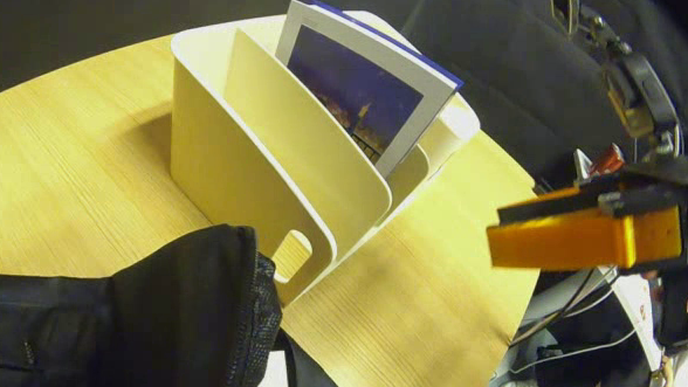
camera to the spot at <77, 385> distance pls
(Unit: cm)
20.0 cm

How far does the spot at <460, 60> lie from the point of view of this shot (cm)?
114.5 cm

how about the spot at <207, 138>, is it farther than 50 cm from the camera
Yes or no?
No

Estimate the real-world distance between the spot at <111, 194> and the spot at <359, 345>. (Unit: cm)
33.4 cm

If you stretched a string from the spot at <207, 138> straight to the spot at <26, 341>, how long would it be (cm)?
25.8 cm

What is the distance between the camera and the spot at <35, 384> (cm)?
18.0 cm

Quick one: depth of the spot at <26, 341> (cm)?
19.5 cm

